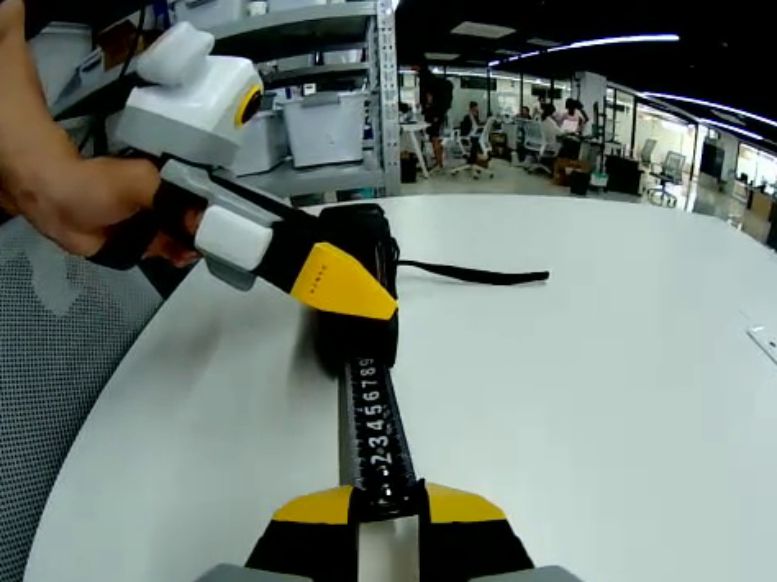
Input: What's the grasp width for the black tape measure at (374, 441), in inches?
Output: 1.0
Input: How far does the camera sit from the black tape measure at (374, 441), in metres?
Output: 0.133
